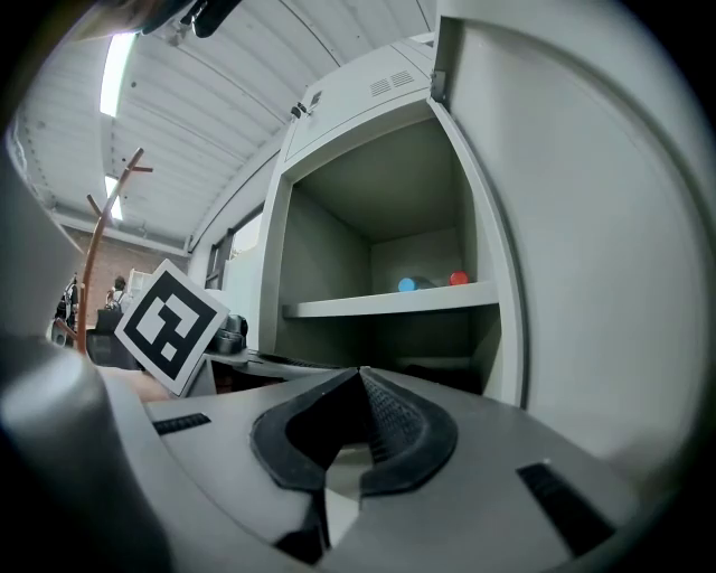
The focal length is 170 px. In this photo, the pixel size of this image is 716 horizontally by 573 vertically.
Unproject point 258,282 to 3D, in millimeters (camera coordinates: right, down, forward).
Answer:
(-135, -2, 207)

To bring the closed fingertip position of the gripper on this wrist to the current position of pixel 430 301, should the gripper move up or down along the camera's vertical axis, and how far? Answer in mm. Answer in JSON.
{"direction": "up", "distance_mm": 36}

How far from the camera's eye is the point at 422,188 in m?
0.320

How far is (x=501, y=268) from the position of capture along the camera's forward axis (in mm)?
83

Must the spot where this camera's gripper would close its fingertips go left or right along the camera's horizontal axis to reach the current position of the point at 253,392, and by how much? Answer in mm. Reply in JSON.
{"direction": "left", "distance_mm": 47}

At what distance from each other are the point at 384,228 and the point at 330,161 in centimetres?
28.0

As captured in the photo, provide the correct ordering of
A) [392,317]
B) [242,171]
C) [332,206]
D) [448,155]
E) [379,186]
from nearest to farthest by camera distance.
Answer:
[448,155] < [379,186] < [332,206] < [392,317] < [242,171]

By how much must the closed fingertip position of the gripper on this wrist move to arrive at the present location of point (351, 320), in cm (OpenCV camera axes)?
(-1.4, 4.3, 33.1)

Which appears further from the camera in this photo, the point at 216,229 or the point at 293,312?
the point at 216,229

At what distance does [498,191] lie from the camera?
8.9cm

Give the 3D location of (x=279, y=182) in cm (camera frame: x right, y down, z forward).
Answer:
(-13.4, -16.9, 24.0)

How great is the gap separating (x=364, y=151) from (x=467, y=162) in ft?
0.623

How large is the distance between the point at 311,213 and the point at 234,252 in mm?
2713

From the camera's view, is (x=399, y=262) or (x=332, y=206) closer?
(x=332, y=206)

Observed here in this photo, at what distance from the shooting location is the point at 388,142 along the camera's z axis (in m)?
0.212

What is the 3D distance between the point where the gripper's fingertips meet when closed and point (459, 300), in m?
0.111

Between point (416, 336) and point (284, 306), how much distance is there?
15.30 inches

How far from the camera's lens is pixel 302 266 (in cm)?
30.4

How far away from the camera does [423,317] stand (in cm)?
48.5

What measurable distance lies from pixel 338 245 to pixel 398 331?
317 mm

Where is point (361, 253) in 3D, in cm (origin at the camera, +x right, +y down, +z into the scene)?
(0.7, -9.9, 53.4)

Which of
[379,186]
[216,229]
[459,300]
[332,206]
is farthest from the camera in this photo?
[216,229]

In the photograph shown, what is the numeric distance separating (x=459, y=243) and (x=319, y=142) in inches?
16.69

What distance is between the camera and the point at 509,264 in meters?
0.080

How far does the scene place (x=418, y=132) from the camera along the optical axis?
7.62 inches

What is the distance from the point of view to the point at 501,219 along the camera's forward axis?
0.281 feet

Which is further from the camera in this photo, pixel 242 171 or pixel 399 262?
pixel 242 171
